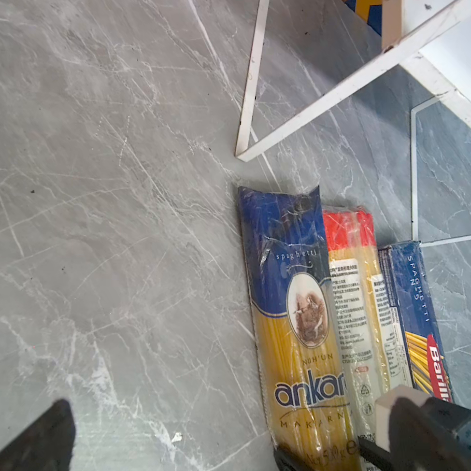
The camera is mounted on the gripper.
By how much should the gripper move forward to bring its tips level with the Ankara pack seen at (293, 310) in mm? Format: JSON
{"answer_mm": 155}
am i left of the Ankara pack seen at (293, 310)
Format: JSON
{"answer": true}
